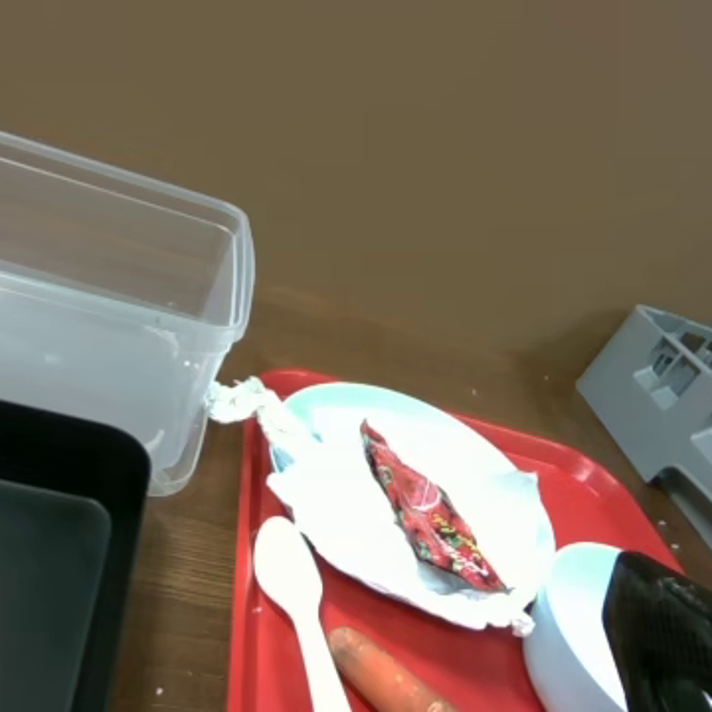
[INFO] in-plane offset from the gripper's centerline to the carrot: right 4.0 centimetres, down 16.7 centimetres
[INFO] fingertips to the white spoon along approach axis: 16.1 centimetres
[INFO] TCP approach offset of the carrot: 11.1 centimetres
[INFO] lateral move to align with the white spoon: left 0.5 centimetres
